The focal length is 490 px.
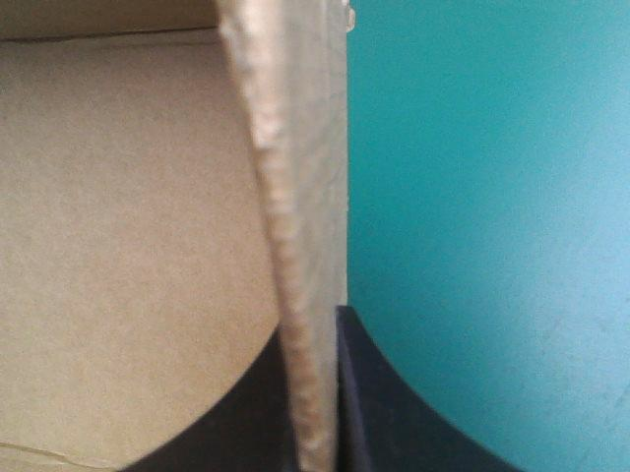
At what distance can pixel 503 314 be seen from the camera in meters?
0.300

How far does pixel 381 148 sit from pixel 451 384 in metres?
0.169

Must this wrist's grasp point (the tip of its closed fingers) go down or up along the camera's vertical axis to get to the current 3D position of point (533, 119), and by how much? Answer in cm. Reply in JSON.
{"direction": "up", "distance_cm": 9.4}

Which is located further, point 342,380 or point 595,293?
point 595,293

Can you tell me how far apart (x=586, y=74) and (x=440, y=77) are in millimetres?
93

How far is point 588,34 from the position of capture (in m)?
0.321

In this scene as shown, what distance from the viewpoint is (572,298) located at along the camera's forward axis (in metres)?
0.286

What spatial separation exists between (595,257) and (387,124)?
0.164 meters

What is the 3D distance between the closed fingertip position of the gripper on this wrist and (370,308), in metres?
0.217

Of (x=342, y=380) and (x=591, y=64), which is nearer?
(x=342, y=380)

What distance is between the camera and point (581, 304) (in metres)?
0.283

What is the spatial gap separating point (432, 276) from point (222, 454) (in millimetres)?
276

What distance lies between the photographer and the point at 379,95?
375mm

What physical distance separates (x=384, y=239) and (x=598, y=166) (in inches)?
5.47

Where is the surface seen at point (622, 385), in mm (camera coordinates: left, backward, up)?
(-167, -265, -93)

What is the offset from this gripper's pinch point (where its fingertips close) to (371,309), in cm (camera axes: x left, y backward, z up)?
(-3.8, -21.0, -3.4)

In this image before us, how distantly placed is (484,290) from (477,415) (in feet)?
0.242

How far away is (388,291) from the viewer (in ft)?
1.087

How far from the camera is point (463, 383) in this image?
29.7cm

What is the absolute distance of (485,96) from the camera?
1.112 feet

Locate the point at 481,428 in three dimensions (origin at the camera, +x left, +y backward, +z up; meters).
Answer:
(-0.098, -0.286, -0.126)

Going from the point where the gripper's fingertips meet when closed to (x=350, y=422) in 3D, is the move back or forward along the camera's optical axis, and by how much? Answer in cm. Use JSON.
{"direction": "back", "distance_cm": 4.9}

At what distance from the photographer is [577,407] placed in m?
0.271

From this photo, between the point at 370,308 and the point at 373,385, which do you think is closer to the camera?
the point at 373,385

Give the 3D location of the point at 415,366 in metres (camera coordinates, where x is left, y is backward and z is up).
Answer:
(-0.065, -0.311, -0.098)
